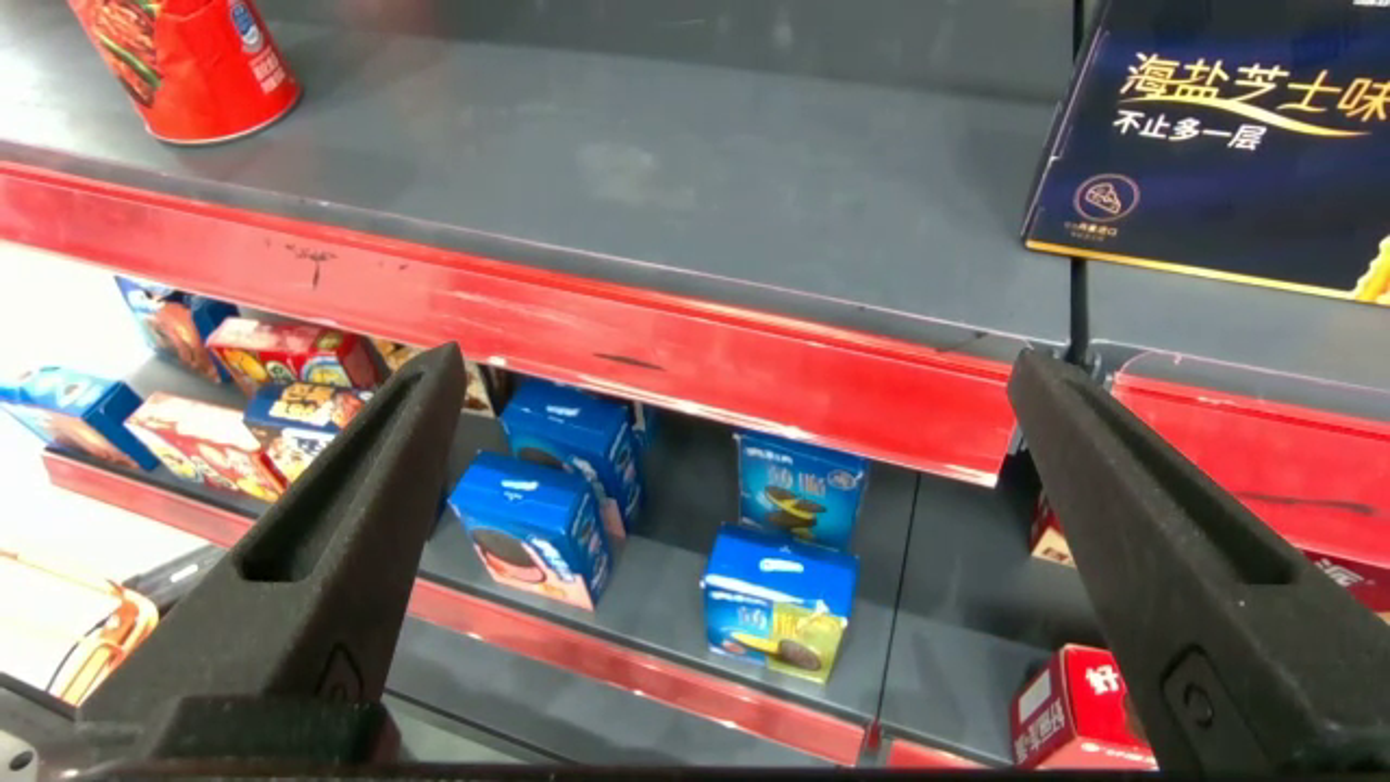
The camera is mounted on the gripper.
1. Let's figure out how wide the dark-blue box seen at (778, 583) is. Use cm. Answer in JSON.
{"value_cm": 10}
2. If I'm looking through this camera, how far away is the dark-blue box seen at (778, 583)? Use cm. Answer in JSON.
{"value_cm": 49}
3. How far back from the lens is the red can seen at (190, 53)? Use cm. Answer in JSON.
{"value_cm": 29}
